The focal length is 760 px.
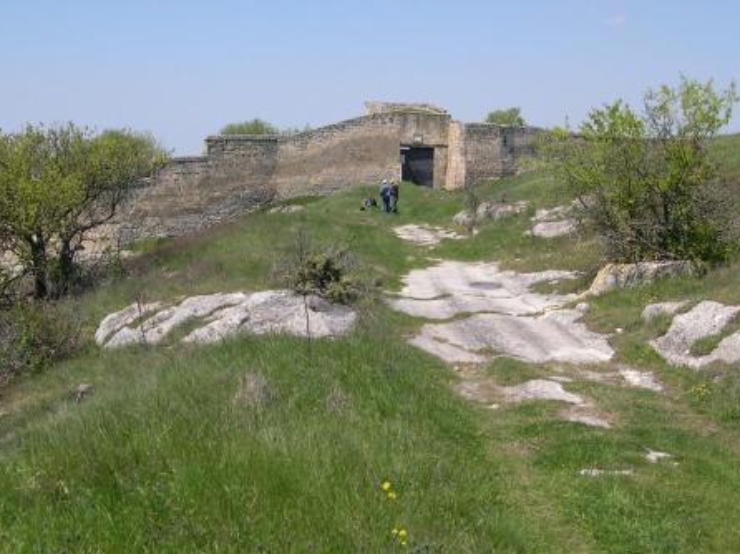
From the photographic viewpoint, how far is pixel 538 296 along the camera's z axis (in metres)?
16.1

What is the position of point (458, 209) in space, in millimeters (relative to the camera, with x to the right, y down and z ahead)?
(3263, -2475, 28022)

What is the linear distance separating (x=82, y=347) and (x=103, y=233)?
1612cm

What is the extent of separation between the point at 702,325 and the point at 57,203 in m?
17.2

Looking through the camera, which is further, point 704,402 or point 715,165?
point 715,165

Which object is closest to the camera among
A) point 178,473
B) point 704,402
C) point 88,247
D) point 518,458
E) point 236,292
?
point 178,473

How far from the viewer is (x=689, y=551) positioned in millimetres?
5695

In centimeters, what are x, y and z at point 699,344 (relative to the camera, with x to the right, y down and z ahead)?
(449, 92, 1041)

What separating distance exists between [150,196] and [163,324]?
61.6 ft

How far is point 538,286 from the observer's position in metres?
16.8

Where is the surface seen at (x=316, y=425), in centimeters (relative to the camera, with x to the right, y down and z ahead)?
(-47, 128, 667)

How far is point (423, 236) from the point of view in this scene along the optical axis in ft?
81.9

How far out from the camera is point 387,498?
5.52 meters

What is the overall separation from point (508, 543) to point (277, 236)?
16707 millimetres

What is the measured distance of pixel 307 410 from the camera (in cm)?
733

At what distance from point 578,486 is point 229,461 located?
3007 mm

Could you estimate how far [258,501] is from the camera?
17.5 feet

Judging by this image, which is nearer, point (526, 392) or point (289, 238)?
point (526, 392)

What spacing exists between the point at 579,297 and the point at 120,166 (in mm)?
17350

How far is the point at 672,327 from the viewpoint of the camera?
1133 centimetres

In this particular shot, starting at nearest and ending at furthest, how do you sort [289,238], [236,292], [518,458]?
[518,458], [236,292], [289,238]

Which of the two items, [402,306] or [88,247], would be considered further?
[88,247]

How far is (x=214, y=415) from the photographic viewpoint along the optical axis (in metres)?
6.83
